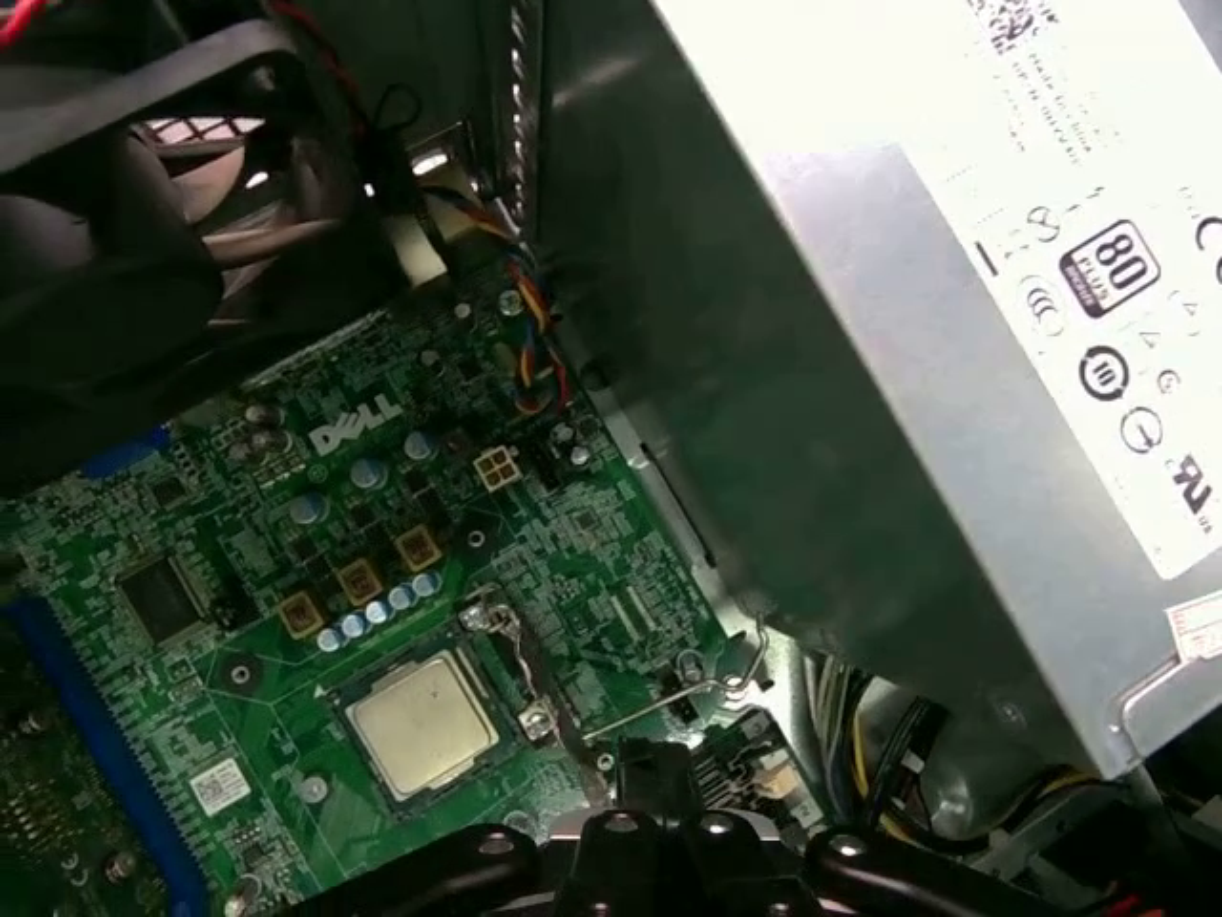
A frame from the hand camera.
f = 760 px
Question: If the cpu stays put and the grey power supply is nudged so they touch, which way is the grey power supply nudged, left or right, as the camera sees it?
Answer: Left.

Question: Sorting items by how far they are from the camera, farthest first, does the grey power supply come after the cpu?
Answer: Yes.

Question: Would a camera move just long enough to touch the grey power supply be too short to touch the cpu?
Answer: Yes.

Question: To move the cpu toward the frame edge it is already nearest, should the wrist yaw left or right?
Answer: Right.

